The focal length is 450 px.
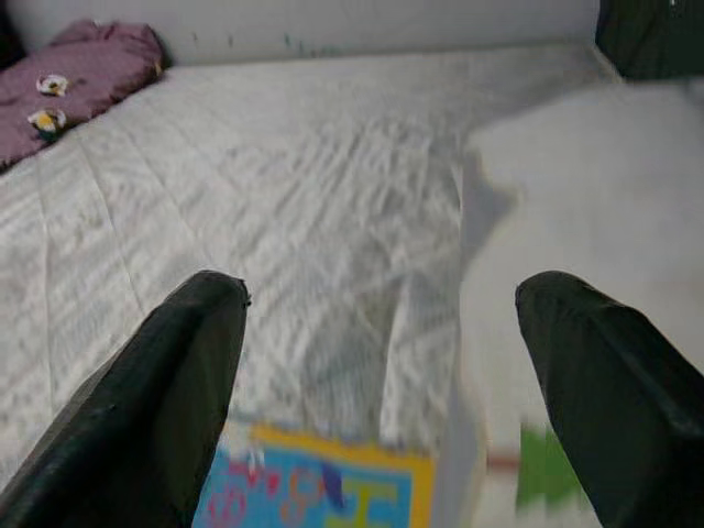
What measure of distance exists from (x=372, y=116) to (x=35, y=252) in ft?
2.091

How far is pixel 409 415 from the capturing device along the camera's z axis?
1.257 ft

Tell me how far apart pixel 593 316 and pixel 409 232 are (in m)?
0.515

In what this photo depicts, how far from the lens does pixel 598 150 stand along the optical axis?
1.145 ft

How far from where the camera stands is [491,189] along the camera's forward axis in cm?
41.0

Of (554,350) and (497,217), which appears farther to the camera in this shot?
(497,217)

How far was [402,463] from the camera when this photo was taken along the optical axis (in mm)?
349

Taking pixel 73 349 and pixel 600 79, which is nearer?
pixel 73 349

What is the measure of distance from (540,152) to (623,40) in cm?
72.3

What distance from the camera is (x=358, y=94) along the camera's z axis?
104.0 centimetres

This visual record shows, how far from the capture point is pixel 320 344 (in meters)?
0.451

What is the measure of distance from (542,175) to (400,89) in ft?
2.437

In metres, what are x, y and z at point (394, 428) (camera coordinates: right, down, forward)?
(0.035, 0.140, 0.375)

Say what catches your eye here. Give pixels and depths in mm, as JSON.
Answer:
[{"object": "book", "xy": [320, 491], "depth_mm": 335}]

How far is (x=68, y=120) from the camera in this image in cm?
109.7

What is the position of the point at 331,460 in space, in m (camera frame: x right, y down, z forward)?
(-0.016, 0.157, 0.355)

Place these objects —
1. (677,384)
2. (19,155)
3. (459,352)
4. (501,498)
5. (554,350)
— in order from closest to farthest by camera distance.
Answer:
(677,384)
(554,350)
(501,498)
(459,352)
(19,155)

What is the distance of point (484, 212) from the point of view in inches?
15.33
